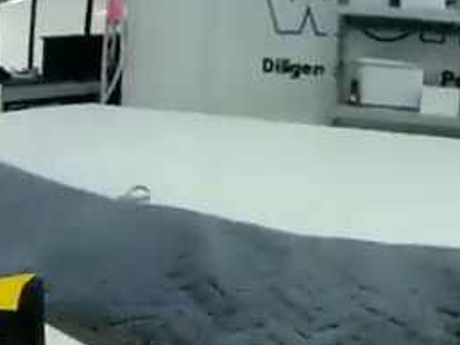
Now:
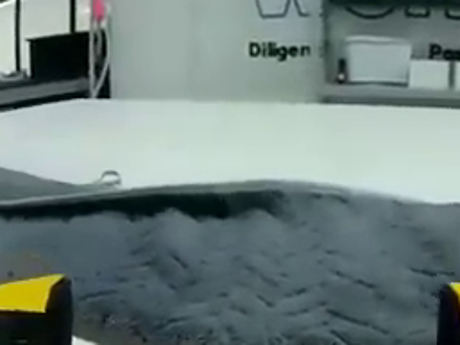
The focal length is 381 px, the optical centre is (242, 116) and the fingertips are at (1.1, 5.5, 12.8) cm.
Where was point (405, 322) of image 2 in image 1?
out of view
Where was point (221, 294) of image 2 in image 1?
[257, 324]
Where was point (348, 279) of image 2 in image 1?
[380, 316]
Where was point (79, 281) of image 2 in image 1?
[118, 302]
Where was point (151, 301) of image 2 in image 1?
[190, 328]
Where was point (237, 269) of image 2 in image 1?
[272, 299]
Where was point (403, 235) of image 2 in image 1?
[432, 274]
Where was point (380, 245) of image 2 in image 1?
[410, 284]
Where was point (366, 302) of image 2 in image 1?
[396, 340]
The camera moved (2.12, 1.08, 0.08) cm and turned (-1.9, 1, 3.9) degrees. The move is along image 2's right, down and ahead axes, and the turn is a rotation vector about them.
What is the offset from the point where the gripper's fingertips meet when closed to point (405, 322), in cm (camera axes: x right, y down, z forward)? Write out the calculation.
Same point in image 1: out of view, so can't triangulate
Depth ≈ 14.6 cm
Right of the camera ≈ 7.5 cm
Down from the camera ≈ 9.6 cm
Offset = (right, down, depth) - fingertips = (7.5, 9.6, 14.6) - (1.1, 5.5, 12.8) = (6.4, 4.1, 1.8) cm
Is that point where the fingertips would close? no
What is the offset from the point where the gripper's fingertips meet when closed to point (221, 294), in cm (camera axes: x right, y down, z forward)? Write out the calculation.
Same point in image 1: (257, 324)
Lens distortion: too large to triangulate
Depth ≈ 17.9 cm
Right of the camera ≈ -1.1 cm
Down from the camera ≈ 9.1 cm
Offset = (right, down, depth) - fingertips = (-1.1, 9.1, 17.9) - (1.1, 5.5, 12.8) = (-2.2, 3.6, 5.1) cm
Is that point where the fingertips would close? no
